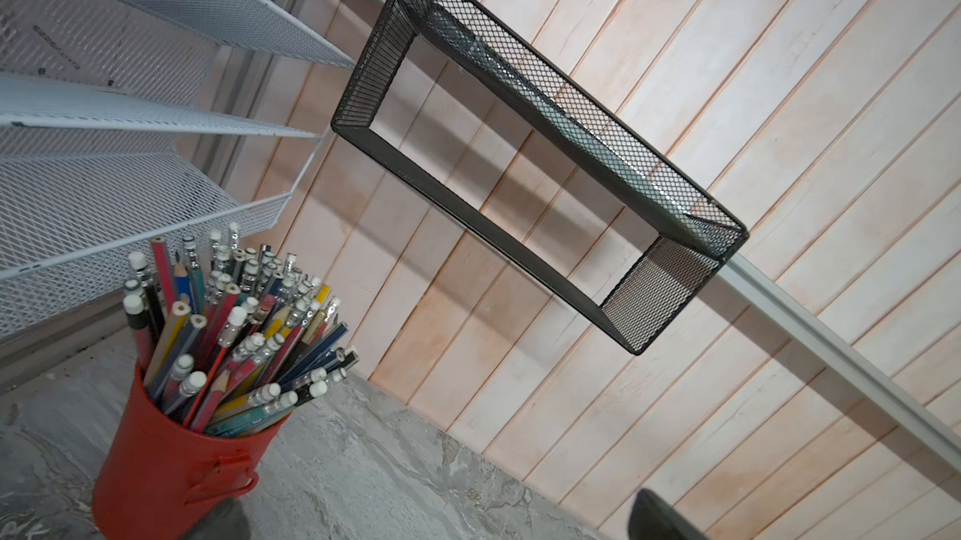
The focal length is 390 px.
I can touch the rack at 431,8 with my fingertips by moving 0.2 inches to the left, 5.3 inches up and 11.3 inches forward.
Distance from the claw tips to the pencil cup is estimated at 7.7 inches.
